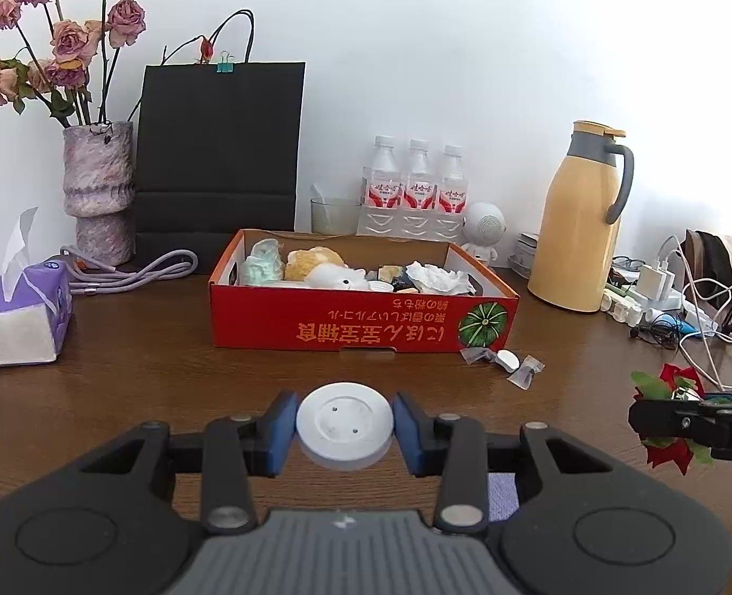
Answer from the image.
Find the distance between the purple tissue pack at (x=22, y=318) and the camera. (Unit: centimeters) about 27.2 cm
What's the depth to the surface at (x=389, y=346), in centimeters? about 41.4 cm
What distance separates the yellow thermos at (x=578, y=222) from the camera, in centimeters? about 55.8 cm
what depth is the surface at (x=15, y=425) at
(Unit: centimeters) about 22.0 cm
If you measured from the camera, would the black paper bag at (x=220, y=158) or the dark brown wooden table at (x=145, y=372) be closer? the dark brown wooden table
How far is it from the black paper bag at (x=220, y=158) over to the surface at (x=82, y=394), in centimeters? about 38.0 cm
